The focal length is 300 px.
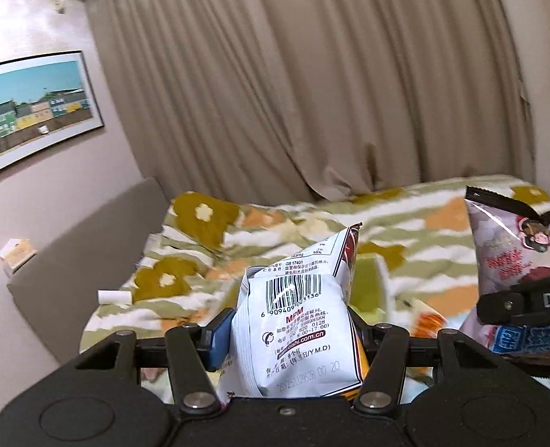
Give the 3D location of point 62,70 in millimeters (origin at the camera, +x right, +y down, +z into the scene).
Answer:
(-1114, -826, 1118)

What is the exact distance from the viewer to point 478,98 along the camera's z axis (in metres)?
1.103

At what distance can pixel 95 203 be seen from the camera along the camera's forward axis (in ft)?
4.342

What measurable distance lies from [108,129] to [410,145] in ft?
5.338

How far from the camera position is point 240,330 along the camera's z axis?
0.120 meters

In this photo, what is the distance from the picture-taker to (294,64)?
4.084 feet

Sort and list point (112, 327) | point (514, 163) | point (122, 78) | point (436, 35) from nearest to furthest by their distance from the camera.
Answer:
1. point (112, 327)
2. point (436, 35)
3. point (514, 163)
4. point (122, 78)

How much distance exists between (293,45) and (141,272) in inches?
47.22

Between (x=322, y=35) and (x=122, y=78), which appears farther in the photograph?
(x=122, y=78)

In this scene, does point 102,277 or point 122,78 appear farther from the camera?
point 122,78

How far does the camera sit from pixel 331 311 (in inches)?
4.51

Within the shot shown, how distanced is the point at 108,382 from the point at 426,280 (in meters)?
0.845

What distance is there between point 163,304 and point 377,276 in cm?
73.2

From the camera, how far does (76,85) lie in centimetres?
122.2

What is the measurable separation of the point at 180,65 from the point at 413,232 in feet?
4.508

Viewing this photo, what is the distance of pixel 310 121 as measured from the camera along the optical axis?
1.344 meters

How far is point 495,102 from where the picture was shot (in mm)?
1084

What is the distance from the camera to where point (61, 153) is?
1.146 m

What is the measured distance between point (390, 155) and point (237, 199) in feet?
2.847

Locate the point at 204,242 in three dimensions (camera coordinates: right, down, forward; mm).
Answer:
(-309, 79, 1282)

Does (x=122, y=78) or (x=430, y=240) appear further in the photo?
(x=122, y=78)

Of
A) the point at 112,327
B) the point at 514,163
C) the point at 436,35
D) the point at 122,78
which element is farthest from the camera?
the point at 122,78

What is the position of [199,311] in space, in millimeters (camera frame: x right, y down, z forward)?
(-244, 276, 906)
